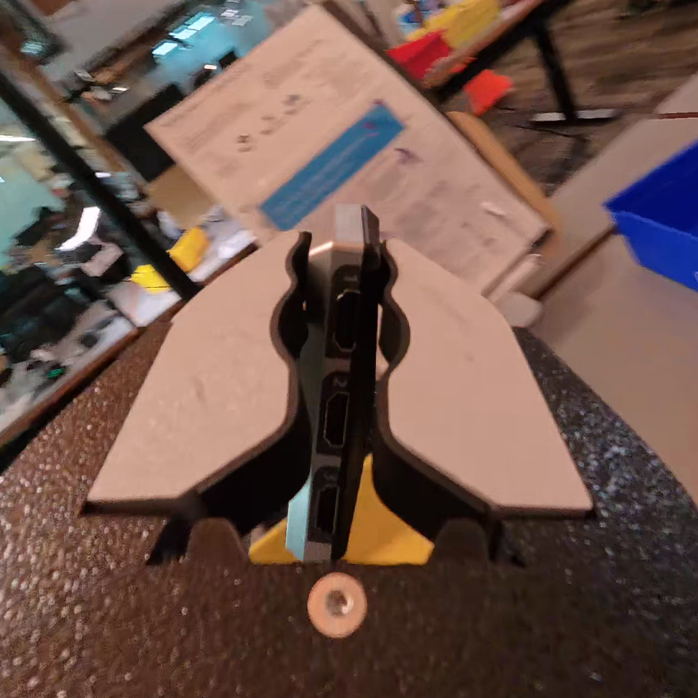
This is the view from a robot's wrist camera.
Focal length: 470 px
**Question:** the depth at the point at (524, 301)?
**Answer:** Approximately 68.6 cm.

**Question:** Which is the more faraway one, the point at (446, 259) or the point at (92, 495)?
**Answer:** The point at (446, 259).

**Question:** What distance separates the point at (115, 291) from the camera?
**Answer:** Approximately 230.1 cm.

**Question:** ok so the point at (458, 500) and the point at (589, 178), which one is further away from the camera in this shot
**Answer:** The point at (589, 178).

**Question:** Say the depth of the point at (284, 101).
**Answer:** Approximately 56.2 cm.

